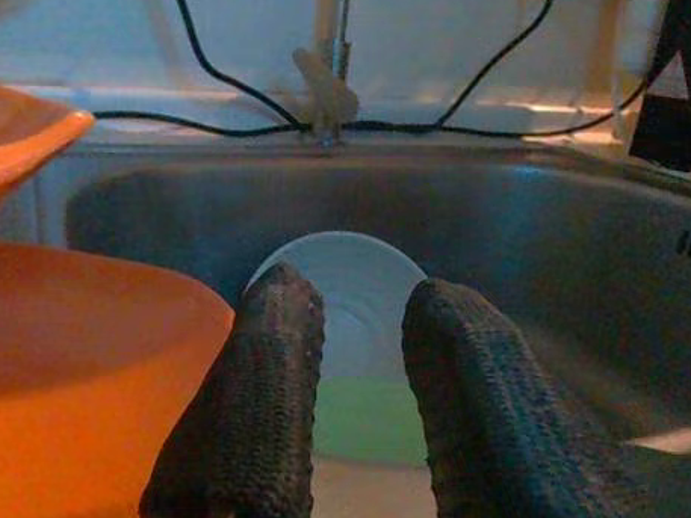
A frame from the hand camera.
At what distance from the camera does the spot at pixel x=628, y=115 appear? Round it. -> It's 24in away.
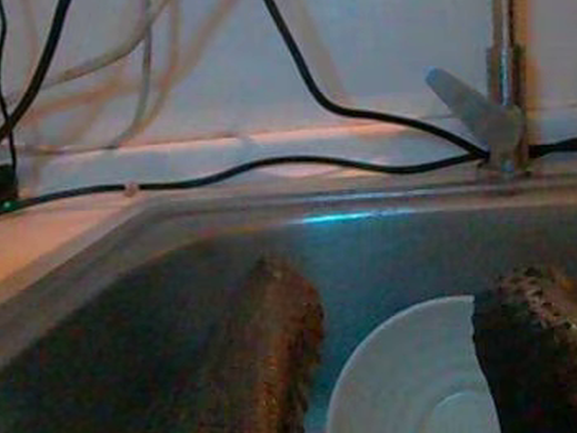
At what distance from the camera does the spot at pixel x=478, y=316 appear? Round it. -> It's 4in away.
